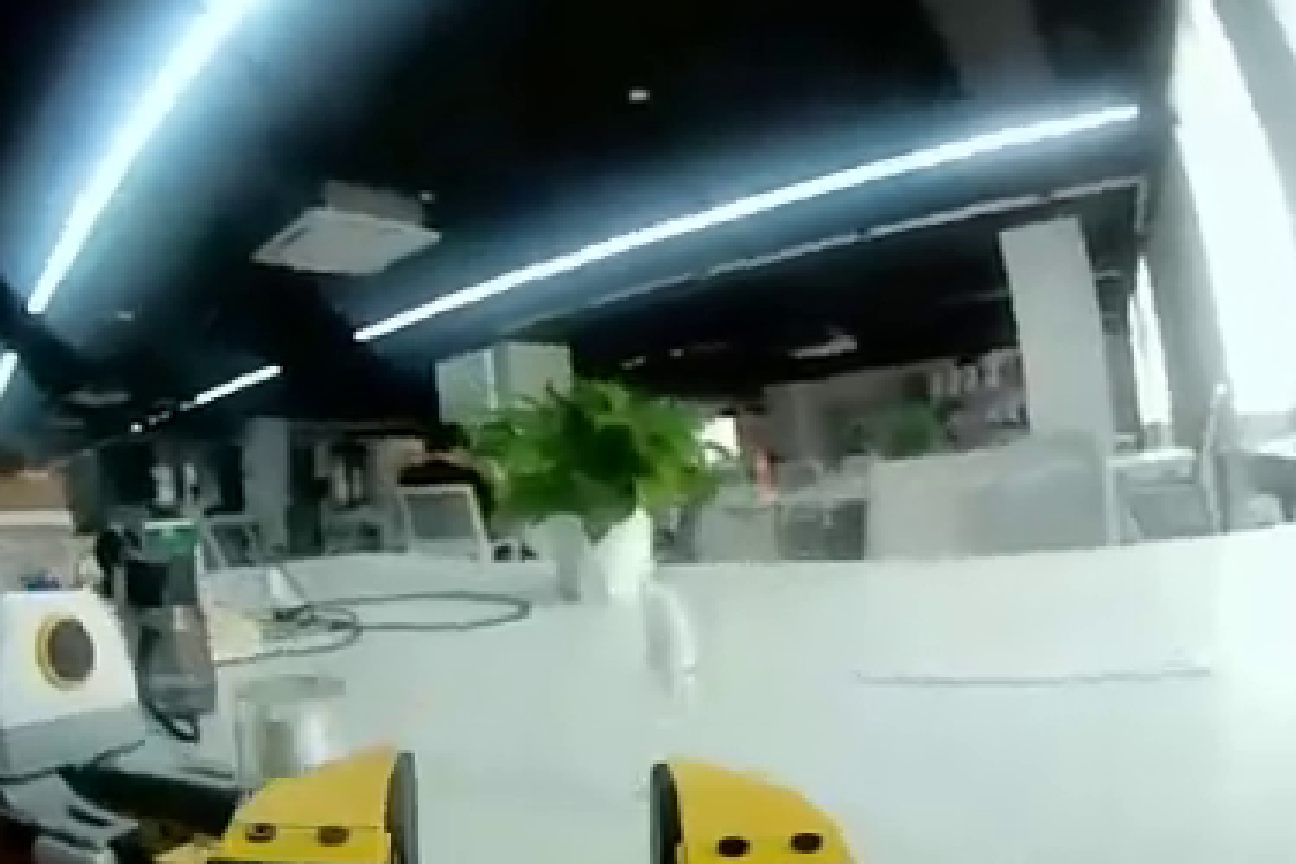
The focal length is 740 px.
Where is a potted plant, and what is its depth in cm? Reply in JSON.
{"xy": [589, 457], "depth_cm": 97.8}
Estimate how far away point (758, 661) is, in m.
0.620
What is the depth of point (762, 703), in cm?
49.9
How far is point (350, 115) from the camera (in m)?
3.126
